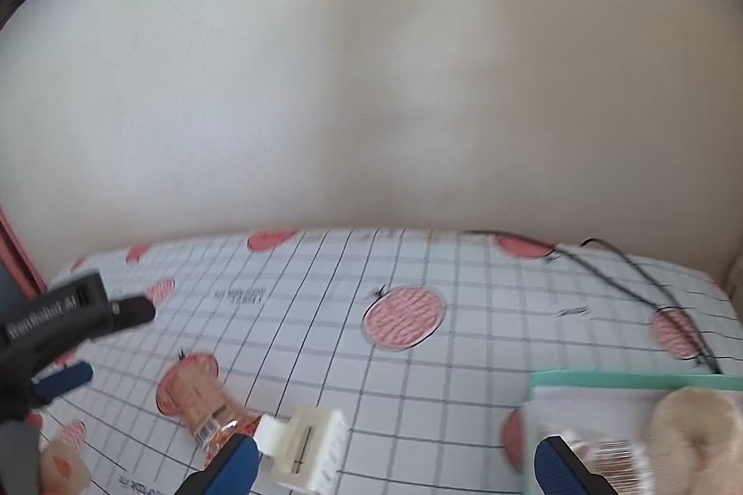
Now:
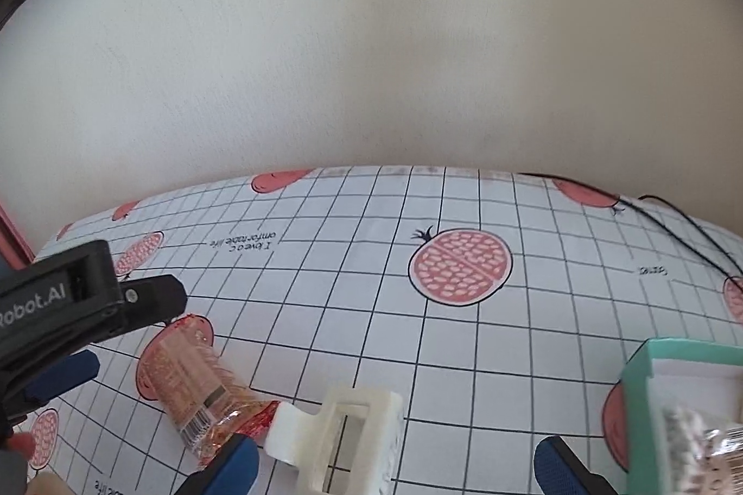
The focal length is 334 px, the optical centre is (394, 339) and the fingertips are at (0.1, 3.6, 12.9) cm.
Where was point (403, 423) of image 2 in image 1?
[348, 432]
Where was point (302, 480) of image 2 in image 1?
[275, 466]
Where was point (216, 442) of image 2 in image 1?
[219, 443]
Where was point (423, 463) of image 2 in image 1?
[360, 461]
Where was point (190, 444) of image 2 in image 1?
[201, 444]
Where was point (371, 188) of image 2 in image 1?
[341, 252]
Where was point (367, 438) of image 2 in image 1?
[316, 437]
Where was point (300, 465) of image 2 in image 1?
[275, 456]
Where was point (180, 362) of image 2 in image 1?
[194, 387]
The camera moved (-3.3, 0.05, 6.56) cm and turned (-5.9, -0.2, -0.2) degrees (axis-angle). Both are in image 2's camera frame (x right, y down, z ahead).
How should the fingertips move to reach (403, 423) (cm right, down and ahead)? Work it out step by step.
Match in image 1: (348, 432)
Lens distortion: small
With the camera's turn undone = (348, 432) rotated by (5.9, 0.2, 0.2) degrees = (350, 396)
Parallax in x = 350 − 403 = -53 px
Pixels from centre = 350 − 394 = -44 px
Depth = (focal length × move right − pixels from centre × move ahead) / parallax = (334 × (-3.3) − (-44) × 6.56) / (-53) = (-1102.2 − (-288.64)) / (-53) = -813.56 / (-53) = 15.4 cm
Right of the camera ≈ 0.5 cm
Down from the camera ≈ 4.0 cm
From the fingertips = (right, down, depth) − fingertips = (0.5, 4.0, 15.4) − (0.1, 3.6, 12.9) = (0.4, 0.4, 2.5) cm
Between the fingers? no
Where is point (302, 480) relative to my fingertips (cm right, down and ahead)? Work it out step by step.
Match in image 1: (275, 466)
Lens distortion: too large to triangulate
Estimated depth ≈ 11.8 cm
Right of the camera ≈ -3.6 cm
Down from the camera ≈ 5.4 cm
From the fingertips = (right, down, depth) − fingertips = (-3.6, 5.4, 11.8) − (0.1, 3.6, 12.9) = (-3.7, 1.8, -1.1) cm
Between the fingers? maybe
